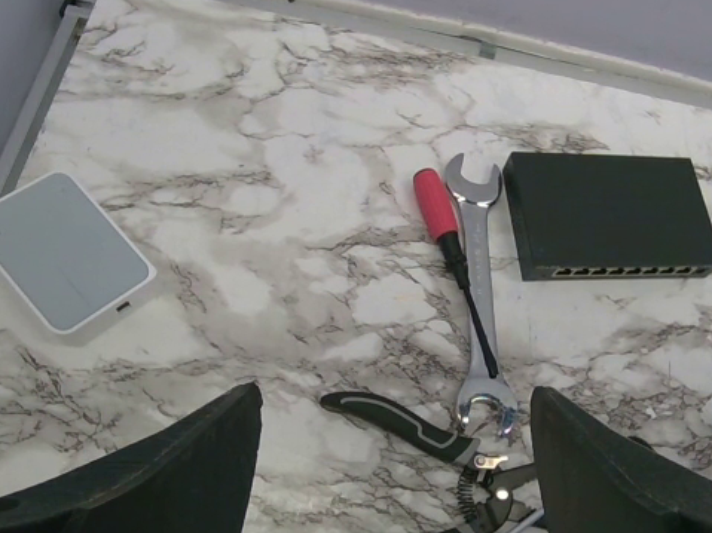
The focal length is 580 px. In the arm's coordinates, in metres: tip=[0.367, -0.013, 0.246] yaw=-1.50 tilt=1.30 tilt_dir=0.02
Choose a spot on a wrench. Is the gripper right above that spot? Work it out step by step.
Wrench: pixel (473, 196)
Going straight down, the gripper lands at: (339, 508)
Error right in the image ≈ 0.088 m
Error up in the image ≈ 0.231 m
Image right, in the arm's axes = (cos(yaw), sin(yaw)) = (cos(-1.50), sin(-1.50)) = (0.071, -0.997)
Image up, in the arm's axes = (-sin(yaw), cos(yaw)) = (0.997, 0.071)
Move = error right × image right + error up × image up = 0.088 × (0.071, -0.997) + 0.231 × (0.997, 0.071) = (0.237, -0.071) m
New position = tip + move = (0.367, -0.013) + (0.237, -0.071) = (0.604, -0.084) m
Length of the move = √(0.237² + (-0.071)²) = 0.247 m
Lined up (within 0.02 m)? 0.247 ≥ 0.02, so no
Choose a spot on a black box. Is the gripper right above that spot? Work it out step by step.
Black box: pixel (592, 216)
Going straight down, the gripper lands at: (339, 508)
Error right in the image ≈ 0.176 m
Error up in the image ≈ 0.213 m
Image right, in the arm's axes = (cos(yaw), sin(yaw)) = (cos(-1.50), sin(-1.50)) = (0.071, -0.997)
Image up, in the arm's axes = (-sin(yaw), cos(yaw)) = (0.997, 0.071)
Move = error right × image right + error up × image up = 0.176 × (0.071, -0.997) + 0.213 × (0.997, 0.071) = (0.225, -0.160) m
New position = tip + move = (0.367, -0.013) + (0.225, -0.160) = (0.592, -0.173) m
Length of the move = √(0.225² + (-0.160)²) = 0.276 m
Lined up (within 0.02 m)? 0.276 ≥ 0.02, so no
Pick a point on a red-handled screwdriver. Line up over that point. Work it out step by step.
Red-handled screwdriver: pixel (434, 201)
Going straight down, the gripper lands at: (339, 508)
Error right in the image ≈ 0.056 m
Error up in the image ≈ 0.218 m
Image right, in the arm's axes = (cos(yaw), sin(yaw)) = (cos(-1.50), sin(-1.50)) = (0.071, -0.997)
Image up, in the arm's axes = (-sin(yaw), cos(yaw)) = (0.997, 0.071)
Move = error right × image right + error up × image up = 0.056 × (0.071, -0.997) + 0.218 × (0.997, 0.071) = (0.221, -0.040) m
New position = tip + move = (0.367, -0.013) + (0.221, -0.040) = (0.588, -0.053) m
Length of the move = √(0.221² + (-0.040)²) = 0.225 m
Lined up before moving (within 0.02 m)? 0.225 ≥ 0.02, so no
